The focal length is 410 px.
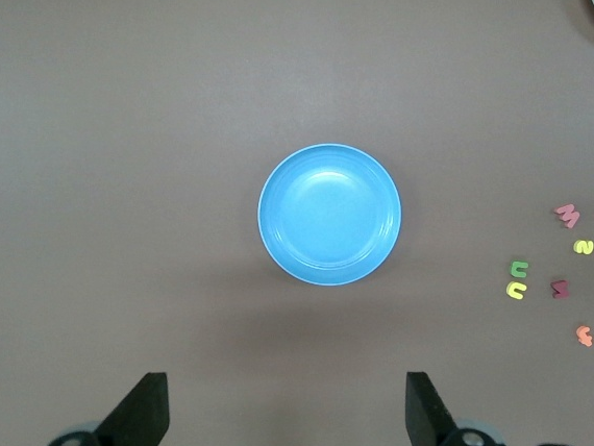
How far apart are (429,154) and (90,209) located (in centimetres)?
49.4

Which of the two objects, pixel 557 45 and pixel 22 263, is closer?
pixel 557 45

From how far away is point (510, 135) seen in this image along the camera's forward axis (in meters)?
0.558

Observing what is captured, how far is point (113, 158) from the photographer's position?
1.913 ft

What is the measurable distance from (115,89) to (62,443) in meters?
0.559

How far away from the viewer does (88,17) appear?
0.560m

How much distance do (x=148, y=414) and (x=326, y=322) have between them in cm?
48.6

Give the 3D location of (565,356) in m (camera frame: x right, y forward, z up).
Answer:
(0.413, 0.597, -0.206)

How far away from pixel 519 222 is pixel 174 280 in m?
0.513

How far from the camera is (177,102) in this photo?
0.569 m

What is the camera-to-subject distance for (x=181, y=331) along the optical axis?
613 mm

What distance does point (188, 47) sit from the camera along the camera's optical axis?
0.560 m

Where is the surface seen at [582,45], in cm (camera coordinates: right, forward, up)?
(39.3, 53.9, 24.5)

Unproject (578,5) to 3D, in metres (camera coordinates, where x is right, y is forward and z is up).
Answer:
(0.383, 0.533, 0.295)

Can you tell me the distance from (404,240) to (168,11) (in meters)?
0.456

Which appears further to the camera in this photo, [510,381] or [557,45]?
[510,381]

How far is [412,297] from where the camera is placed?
1.947 ft

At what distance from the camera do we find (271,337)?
0.609 metres

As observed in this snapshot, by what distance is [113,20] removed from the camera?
0.559 meters

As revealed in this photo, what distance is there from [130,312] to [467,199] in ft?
1.718

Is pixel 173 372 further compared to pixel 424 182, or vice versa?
pixel 173 372
